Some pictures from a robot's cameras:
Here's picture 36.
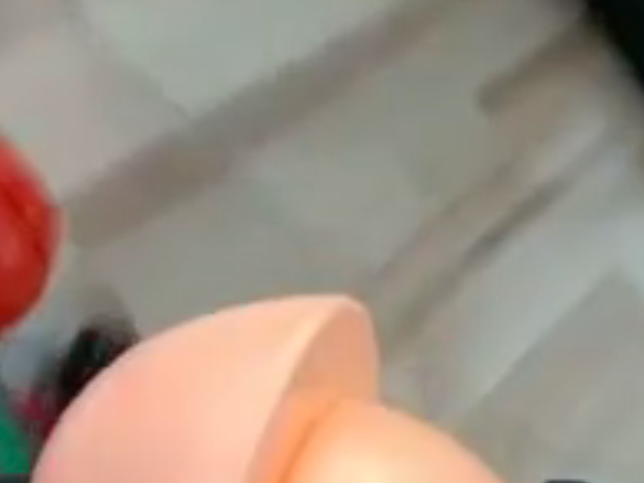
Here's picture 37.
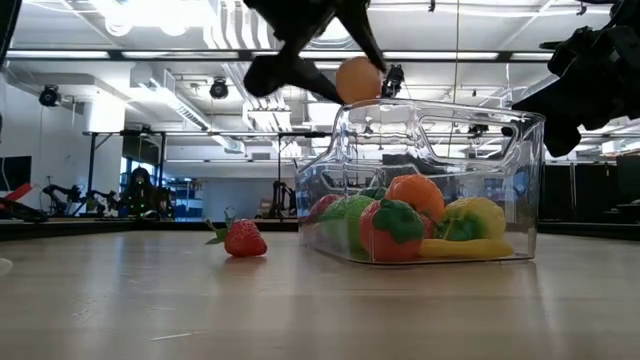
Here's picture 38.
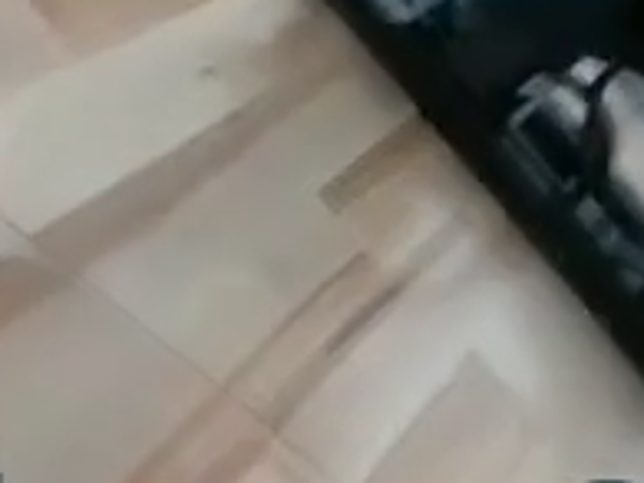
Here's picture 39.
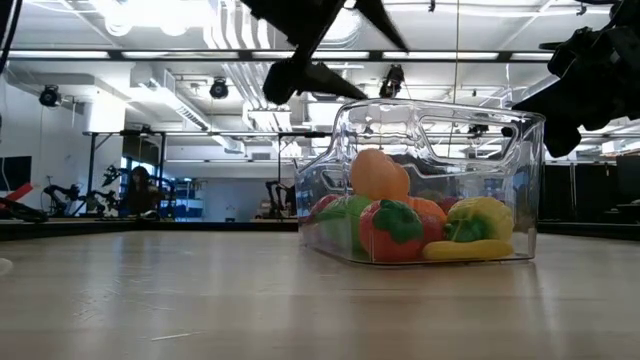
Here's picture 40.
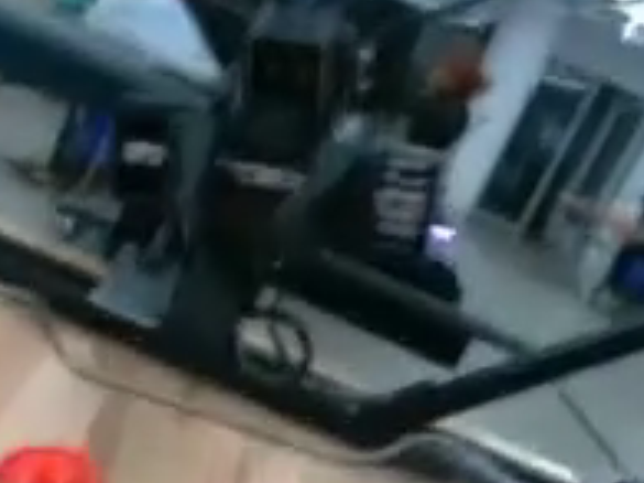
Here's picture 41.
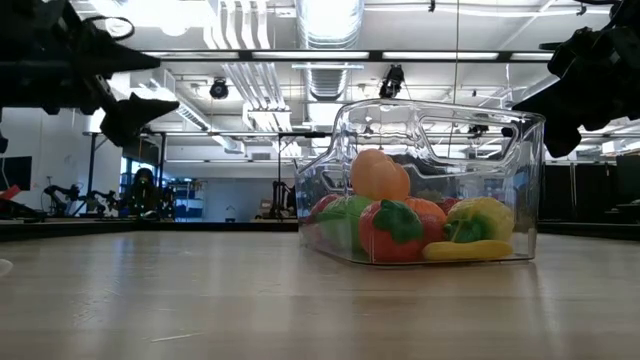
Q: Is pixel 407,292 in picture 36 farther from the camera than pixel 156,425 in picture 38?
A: yes
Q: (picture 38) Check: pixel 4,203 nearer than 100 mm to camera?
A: no
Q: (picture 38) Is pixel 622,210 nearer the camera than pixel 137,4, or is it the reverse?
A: pixel 137,4
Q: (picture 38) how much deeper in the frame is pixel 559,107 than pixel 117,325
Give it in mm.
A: 183 mm
